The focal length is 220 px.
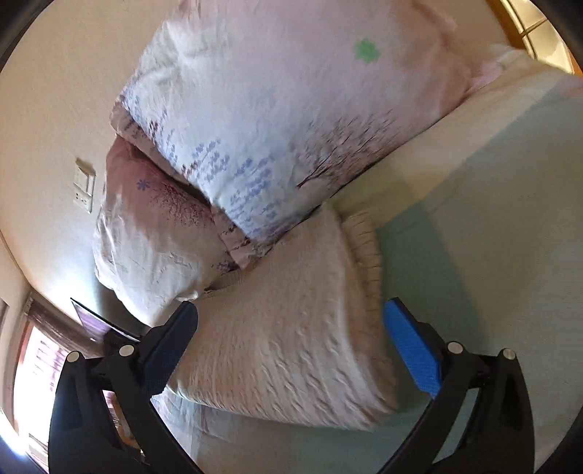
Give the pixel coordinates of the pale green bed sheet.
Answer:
(492,226)

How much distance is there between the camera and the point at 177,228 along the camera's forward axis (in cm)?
34.4

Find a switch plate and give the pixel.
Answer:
[85,190]

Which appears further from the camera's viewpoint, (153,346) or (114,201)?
(114,201)

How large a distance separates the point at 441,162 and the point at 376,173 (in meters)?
0.07

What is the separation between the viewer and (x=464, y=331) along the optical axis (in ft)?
0.26

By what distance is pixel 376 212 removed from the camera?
184 mm

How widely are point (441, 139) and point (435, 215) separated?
8.5cm

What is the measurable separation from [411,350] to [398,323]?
0.02 metres

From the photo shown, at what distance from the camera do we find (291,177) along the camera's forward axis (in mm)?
227

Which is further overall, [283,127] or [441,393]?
[283,127]

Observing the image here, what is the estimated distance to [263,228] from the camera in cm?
29.3

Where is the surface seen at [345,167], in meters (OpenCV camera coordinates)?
(0.056, -0.073, 0.218)

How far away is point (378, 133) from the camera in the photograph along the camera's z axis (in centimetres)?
18.2

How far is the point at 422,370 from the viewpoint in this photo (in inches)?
2.62

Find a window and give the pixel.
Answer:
[33,365]

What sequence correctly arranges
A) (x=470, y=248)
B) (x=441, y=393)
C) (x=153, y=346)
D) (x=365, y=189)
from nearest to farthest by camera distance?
(x=441, y=393) < (x=153, y=346) < (x=470, y=248) < (x=365, y=189)

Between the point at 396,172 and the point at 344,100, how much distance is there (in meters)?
0.08

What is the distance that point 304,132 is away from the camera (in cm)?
19.1

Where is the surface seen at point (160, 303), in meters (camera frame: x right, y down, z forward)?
(-0.281, 0.139, 0.409)

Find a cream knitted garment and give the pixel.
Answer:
[288,328]
